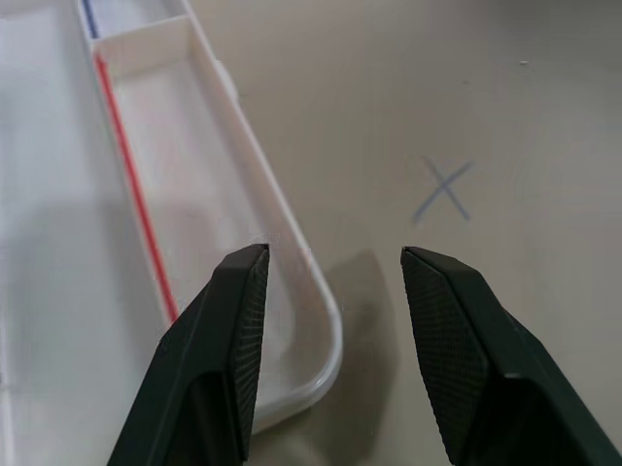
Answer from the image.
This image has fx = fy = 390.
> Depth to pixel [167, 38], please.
The depth is 15.9 centimeters.
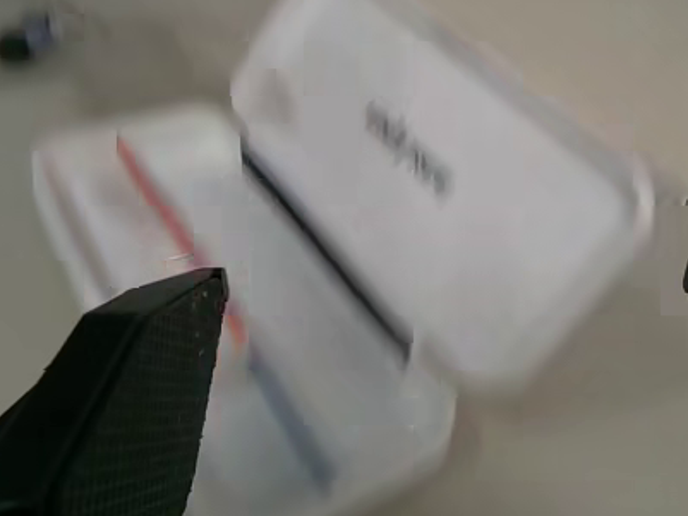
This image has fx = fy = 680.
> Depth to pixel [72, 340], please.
The depth is 7.5 centimeters.
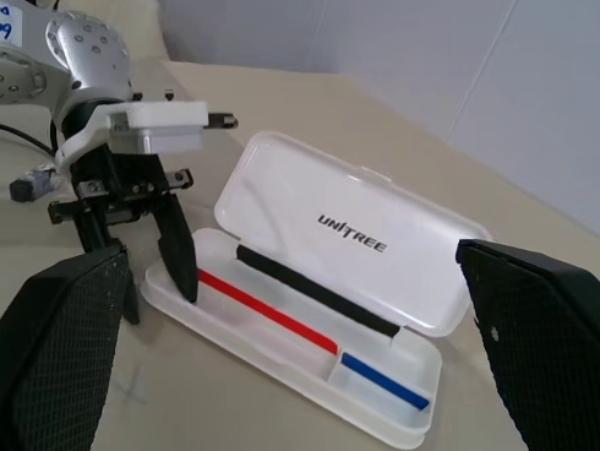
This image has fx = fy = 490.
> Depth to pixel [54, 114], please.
The depth is 29.8 centimeters.
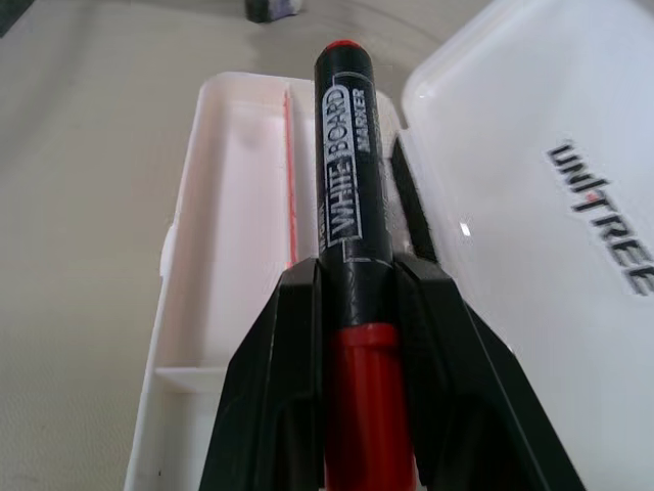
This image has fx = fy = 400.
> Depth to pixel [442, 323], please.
The depth is 6.6 centimeters.
